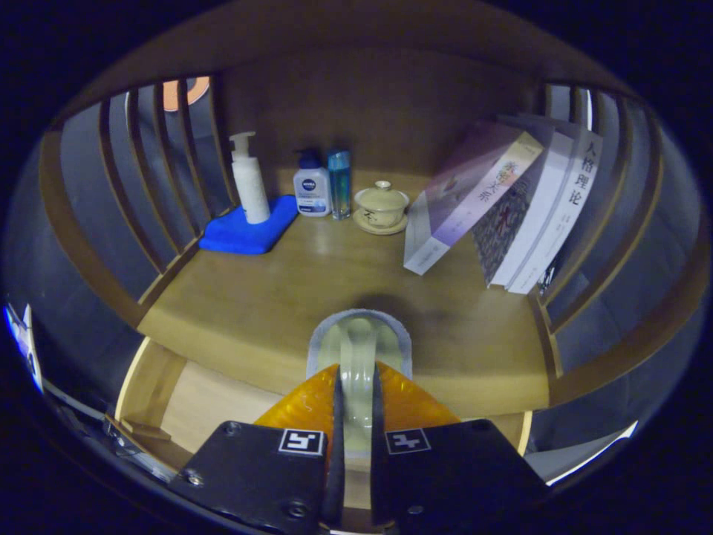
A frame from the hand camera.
Input: Is the camera more than 10 inches away from the purple-covered book @ (472, 200)?
[1] Yes
[2] No
Output: 2
Input: Guess how far the blue cap @ (308, 160) is from the lens.
[1] 47.3 inches
[2] 13.3 inches
[3] 89.5 inches
[4] 25.0 inches
Output: 2
Input: how far away is the wooden countertop @ (265, 297) from the camera in this shot
[1] 48.1 inches
[2] 10.7 inches
[3] 101.8 inches
[4] 22.7 inches
Output: 2
Input: Compute the depth of the spot at pixel (301, 256) in camera coordinates.
[1] 26.0 inches
[2] 12.9 inches
Output: 2
Input: Say the depth of the spot at pixel (227, 415).
[1] 9.3 inches
[2] 18.9 inches
Output: 1
Input: What's the extra depth of the spot at pixel (445, 340) beyond the spot at pixel (314, 416)?
[1] 2.0 inches
[2] 5.6 inches
[3] 3.3 inches
Output: 2
